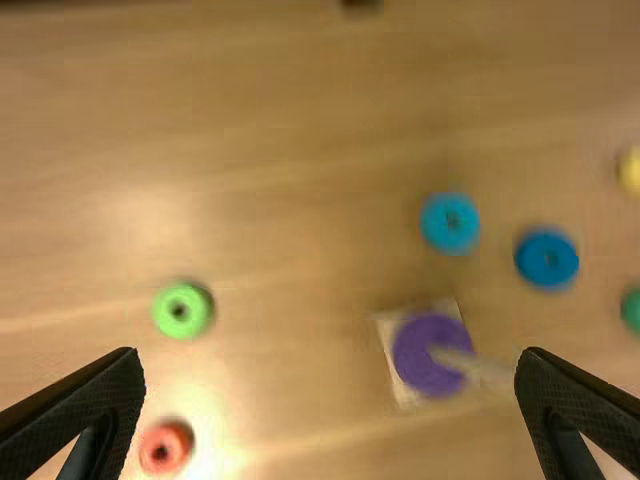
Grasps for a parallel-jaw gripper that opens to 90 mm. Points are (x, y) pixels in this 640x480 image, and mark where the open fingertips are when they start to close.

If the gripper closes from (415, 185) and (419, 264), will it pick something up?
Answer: No

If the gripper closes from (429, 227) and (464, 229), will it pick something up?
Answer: No

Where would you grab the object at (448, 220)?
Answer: [[411, 231], [482, 225]]

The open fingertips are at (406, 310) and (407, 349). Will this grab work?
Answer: No

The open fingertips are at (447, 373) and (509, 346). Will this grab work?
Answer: Yes

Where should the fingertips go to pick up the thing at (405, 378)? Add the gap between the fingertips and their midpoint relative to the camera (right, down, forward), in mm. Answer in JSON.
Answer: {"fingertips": [[476, 348], [476, 391]], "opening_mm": 30, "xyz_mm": [110, 95, 281]}

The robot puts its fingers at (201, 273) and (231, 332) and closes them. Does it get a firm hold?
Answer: No

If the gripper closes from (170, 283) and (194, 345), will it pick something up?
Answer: Yes

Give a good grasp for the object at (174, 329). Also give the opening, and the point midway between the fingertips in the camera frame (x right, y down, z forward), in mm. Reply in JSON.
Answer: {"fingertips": [[181, 348], [190, 276]], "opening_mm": 70, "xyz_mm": [-135, 72, 383]}

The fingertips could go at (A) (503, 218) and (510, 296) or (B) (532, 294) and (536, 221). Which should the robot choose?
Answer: B

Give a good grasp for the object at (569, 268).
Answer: [[545, 297], [547, 221]]

